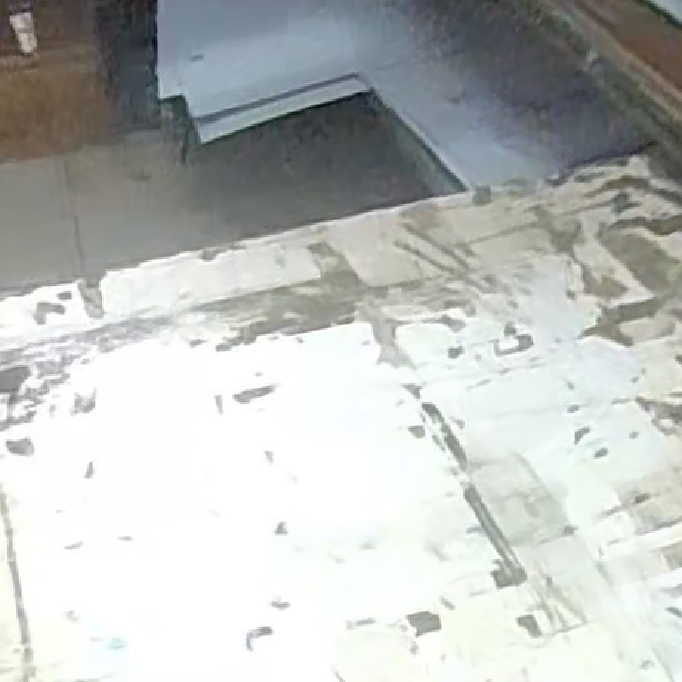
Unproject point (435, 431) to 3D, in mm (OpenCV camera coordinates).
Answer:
(68, 66, 821)

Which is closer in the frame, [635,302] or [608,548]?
[608,548]

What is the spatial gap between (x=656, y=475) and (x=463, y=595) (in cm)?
16.9

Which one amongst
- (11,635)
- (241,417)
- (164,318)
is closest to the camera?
(11,635)

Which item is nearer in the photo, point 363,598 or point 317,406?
point 363,598

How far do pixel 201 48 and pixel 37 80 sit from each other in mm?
448

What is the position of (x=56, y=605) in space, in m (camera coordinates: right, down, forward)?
(-0.179, 0.166, 0.694)

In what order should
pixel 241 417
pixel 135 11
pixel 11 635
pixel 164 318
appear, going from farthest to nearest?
pixel 135 11
pixel 164 318
pixel 241 417
pixel 11 635

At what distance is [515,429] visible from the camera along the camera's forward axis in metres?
0.82

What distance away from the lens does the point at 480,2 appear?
1668 mm

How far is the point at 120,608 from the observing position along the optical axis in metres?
0.70

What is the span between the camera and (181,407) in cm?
83.9

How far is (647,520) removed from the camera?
74.6cm

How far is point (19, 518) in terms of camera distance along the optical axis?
0.76 metres

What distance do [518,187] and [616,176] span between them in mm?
87

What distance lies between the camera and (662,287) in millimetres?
937

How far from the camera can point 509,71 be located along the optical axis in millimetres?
1712

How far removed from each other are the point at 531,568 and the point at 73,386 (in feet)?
1.22

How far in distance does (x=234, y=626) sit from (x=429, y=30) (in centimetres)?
126.3

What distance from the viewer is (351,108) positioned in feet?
6.29

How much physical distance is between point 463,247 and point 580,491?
0.30 metres

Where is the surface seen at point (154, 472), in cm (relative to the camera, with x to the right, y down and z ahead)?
(-13.2, 9.3, 78.9)

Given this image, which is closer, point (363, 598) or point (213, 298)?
point (363, 598)
